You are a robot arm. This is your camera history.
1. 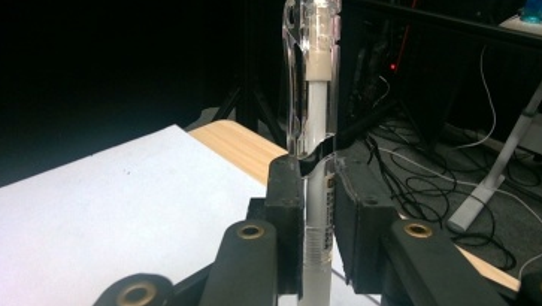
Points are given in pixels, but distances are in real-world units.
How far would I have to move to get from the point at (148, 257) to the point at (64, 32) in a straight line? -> 0.508 m.
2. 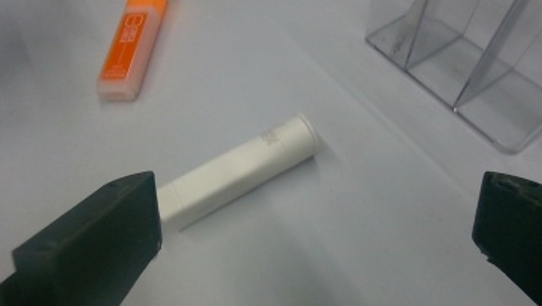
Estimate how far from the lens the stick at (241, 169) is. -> 0.167 m.
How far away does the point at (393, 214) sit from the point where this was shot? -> 0.167 m.
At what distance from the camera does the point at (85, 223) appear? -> 0.064 m.
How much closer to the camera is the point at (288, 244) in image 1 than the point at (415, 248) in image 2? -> 0.081 m.
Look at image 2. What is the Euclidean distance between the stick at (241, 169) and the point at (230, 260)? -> 0.047 m.
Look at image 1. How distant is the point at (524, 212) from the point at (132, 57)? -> 1.609 m.
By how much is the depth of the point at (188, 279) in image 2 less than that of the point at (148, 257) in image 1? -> 0.134 m.
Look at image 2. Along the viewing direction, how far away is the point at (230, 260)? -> 0.165 m.
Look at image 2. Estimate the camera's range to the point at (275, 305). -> 0.151 m.
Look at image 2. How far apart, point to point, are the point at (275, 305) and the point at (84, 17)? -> 0.280 m.
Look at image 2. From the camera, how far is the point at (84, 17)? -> 0.285 m.
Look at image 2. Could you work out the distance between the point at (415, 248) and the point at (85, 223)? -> 0.146 m.
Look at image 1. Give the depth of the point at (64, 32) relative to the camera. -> 0.604 m.
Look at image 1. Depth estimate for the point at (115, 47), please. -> 0.673 m.
